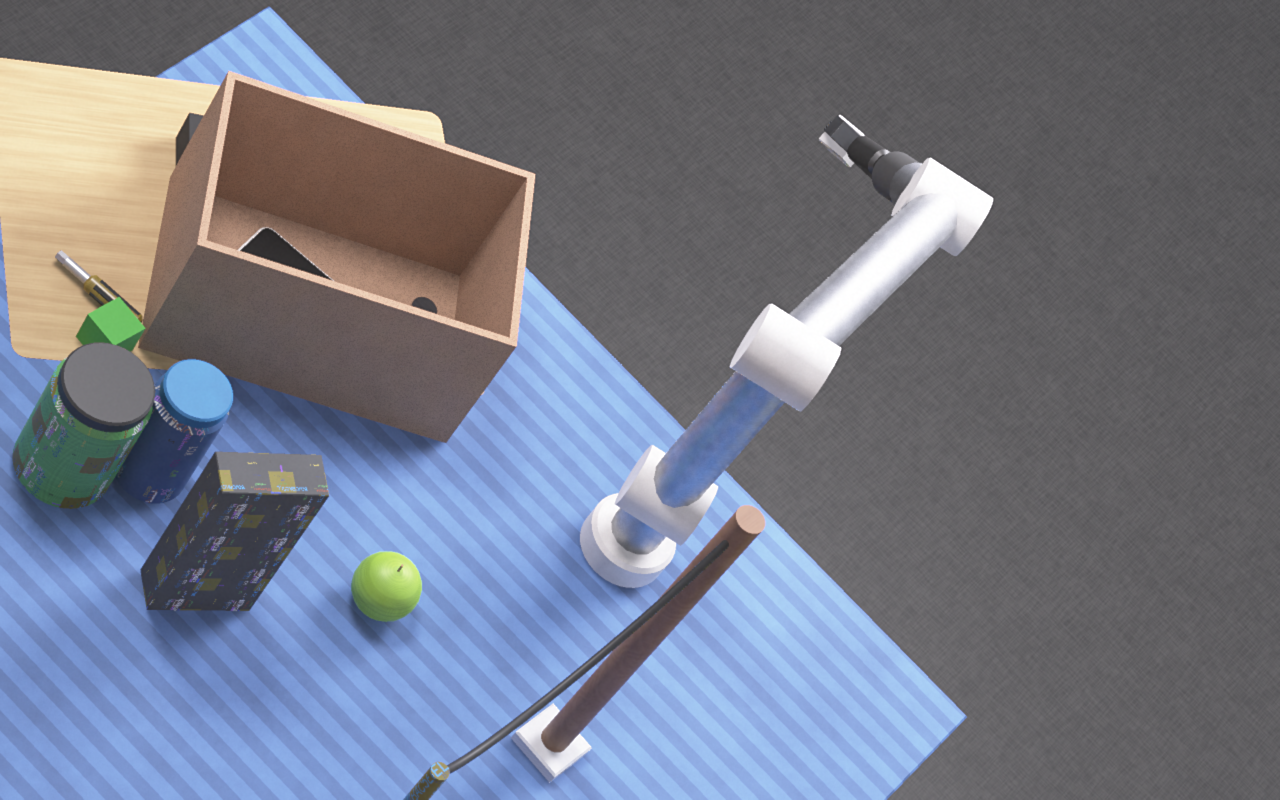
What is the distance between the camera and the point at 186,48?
4.36 meters

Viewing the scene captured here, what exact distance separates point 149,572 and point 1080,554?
6.119ft

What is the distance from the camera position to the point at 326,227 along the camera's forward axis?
10.729ft

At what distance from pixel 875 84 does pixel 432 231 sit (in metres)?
1.70

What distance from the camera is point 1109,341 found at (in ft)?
15.68

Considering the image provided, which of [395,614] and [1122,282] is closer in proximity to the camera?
[395,614]

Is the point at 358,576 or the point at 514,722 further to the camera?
the point at 358,576

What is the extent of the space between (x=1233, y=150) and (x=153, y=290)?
2.38 metres

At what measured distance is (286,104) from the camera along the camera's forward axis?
3.13 m

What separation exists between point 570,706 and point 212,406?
1.333ft

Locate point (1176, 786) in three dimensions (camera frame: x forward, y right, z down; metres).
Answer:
(4.407, 0.683, 0.492)

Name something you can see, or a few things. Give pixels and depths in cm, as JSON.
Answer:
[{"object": "screwdriver", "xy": [94, 284], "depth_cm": 311.4}]

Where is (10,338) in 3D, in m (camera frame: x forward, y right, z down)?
(3.067, -0.558, -0.054)

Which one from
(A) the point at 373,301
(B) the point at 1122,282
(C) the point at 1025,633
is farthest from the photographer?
(B) the point at 1122,282

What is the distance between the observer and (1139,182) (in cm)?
497.7

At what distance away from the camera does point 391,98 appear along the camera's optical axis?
4461 millimetres

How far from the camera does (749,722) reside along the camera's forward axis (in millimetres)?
3187

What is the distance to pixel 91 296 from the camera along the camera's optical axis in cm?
311.7
